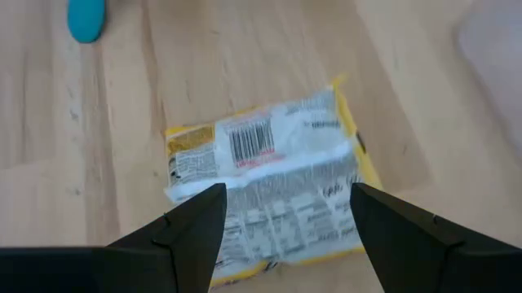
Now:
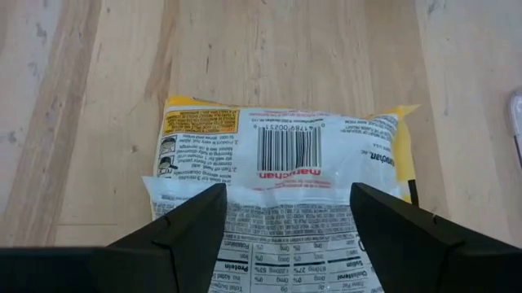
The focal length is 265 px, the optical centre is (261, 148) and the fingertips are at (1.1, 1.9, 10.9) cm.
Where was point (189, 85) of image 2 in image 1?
[179, 116]
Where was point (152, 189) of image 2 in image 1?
[171, 196]
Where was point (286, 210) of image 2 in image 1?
[257, 183]
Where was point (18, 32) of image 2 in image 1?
[61, 120]
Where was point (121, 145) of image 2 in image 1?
[146, 174]
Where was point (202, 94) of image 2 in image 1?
[190, 119]
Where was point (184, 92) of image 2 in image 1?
[177, 122]
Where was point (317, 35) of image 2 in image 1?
[268, 42]
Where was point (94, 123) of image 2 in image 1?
[124, 164]
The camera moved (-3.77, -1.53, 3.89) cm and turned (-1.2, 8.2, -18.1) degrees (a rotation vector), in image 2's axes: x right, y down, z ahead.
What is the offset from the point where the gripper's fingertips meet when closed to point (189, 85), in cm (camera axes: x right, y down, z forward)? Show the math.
Same point in image 1: (179, 116)
Lens distortion: small
Corrected for the turn = (179, 116) rotated by (1.2, -8.2, 18.1) degrees = (152, 77)
Parallax in x = 152 - 189 = -37 px
Pixels from centre = 152 - 261 = -109 px
Depth = (focal length × move right - pixels from centre × move ahead) / parallax = (265 × (-3.77) - (-109) × 3.89) / (-37) = (-999.05 - (-424.01)) / (-37) = -575.04 / (-37) = 15.5 cm
Right of the camera = (x - centre x) × depth / focal length = (189 - 261) × 15.5 / 265 = -4.2 cm
Down from the camera = (y - centre y) × depth / focal length = (85 - 148) × 15.5 / 265 = -3.7 cm
From the fingertips = (right, down, depth) - fingertips = (-4.2, -3.7, 15.5) - (1.1, 1.9, 10.9) = (-5.3, -5.6, 4.6) cm
Would the fingertips close on that exact spot? no
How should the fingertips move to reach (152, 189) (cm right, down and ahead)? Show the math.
Same point in image 1: (171, 196)
Lens distortion: small
Corrected for the turn = (171, 196) rotated by (1.2, -8.2, 18.1) degrees = (117, 155)
Parallax in x = 117 - 152 = -35 px
Pixels from centre = 117 - 261 = -144 px
Depth = (focal length × move right - pixels from centre × move ahead) / parallax = (265 × (-3.77) - (-144) × 3.89) / (-35) = (-999.05 - (-560.16)) / (-35) = -438.89 / (-35) = 12.5 cm
Right of the camera = (x - centre x) × depth / focal length = (152 - 261) × 12.5 / 265 = -5.1 cm
Down from the camera = (y - centre y) × depth / focal length = (189 - 148) × 12.5 / 265 = 1.9 cm
From the fingertips = (right, down, depth) - fingertips = (-5.1, 1.9, 12.5) - (1.1, 1.9, 10.9) = (-6.2, 0.0, 1.6) cm
Would the fingertips close on that exact spot? no
